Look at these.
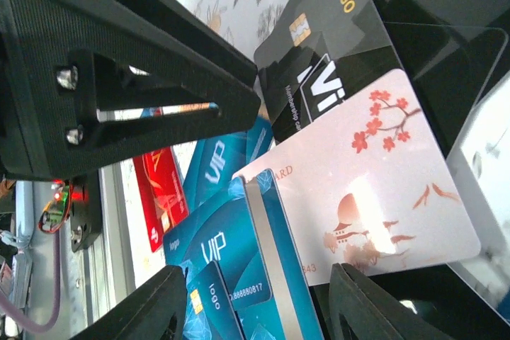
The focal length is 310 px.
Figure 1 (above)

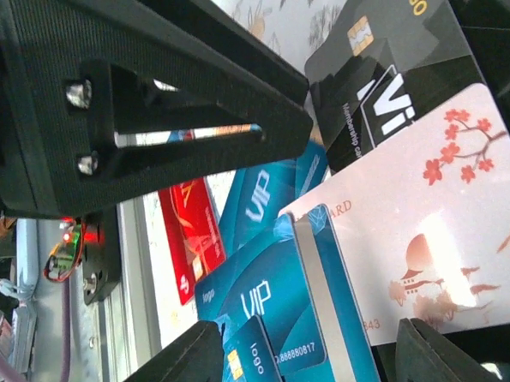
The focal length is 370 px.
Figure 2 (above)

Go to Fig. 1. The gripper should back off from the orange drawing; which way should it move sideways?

left

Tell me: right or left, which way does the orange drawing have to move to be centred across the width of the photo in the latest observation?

left

